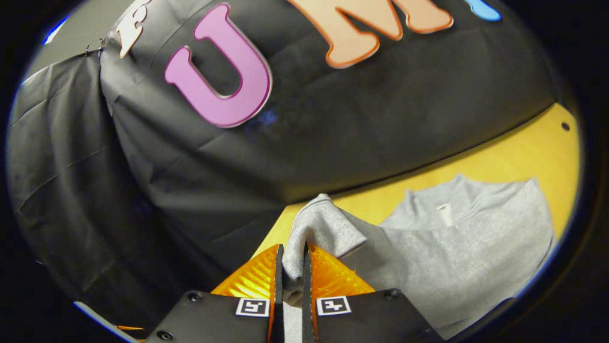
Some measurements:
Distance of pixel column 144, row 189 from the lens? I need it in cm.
49.1
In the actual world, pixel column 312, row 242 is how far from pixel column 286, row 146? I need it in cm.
35.6
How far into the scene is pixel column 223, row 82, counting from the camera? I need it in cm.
38.1
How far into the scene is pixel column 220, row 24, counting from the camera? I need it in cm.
29.4
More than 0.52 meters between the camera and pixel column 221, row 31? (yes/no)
no
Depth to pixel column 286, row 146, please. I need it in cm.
46.7
